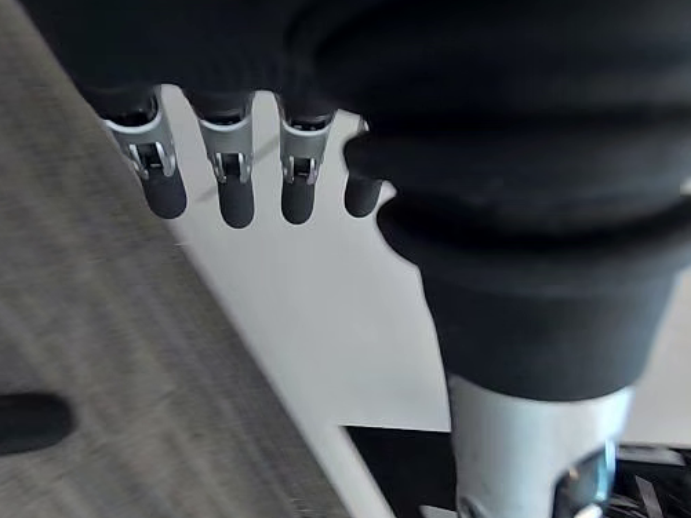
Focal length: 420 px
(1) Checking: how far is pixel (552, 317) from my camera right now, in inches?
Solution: The depth is 2.7 inches.
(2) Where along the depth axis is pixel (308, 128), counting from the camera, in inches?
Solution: About 5.9 inches from the camera.
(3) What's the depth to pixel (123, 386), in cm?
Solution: It's 56.6 centimeters away.
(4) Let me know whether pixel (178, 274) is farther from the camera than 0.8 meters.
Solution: no
